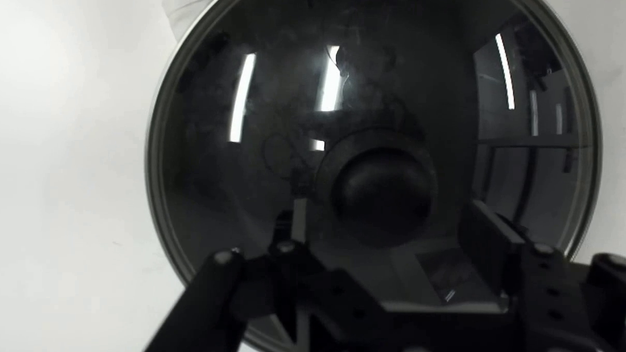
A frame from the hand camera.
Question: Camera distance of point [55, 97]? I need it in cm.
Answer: ~31.3 cm.

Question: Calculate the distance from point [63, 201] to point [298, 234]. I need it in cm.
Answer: ~29.0 cm.

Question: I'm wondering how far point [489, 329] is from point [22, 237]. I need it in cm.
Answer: ~38.8 cm.

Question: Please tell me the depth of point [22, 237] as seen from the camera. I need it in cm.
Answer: ~33.7 cm.

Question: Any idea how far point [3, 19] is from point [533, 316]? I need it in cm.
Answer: ~39.8 cm.

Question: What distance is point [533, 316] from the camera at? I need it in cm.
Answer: ~8.7 cm.

